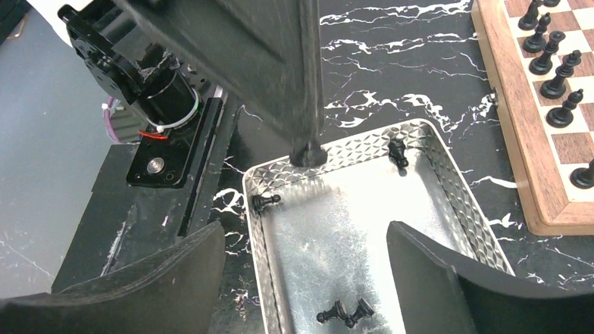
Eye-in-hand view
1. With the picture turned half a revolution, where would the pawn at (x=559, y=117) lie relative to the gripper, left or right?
left
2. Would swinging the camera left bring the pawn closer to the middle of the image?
no
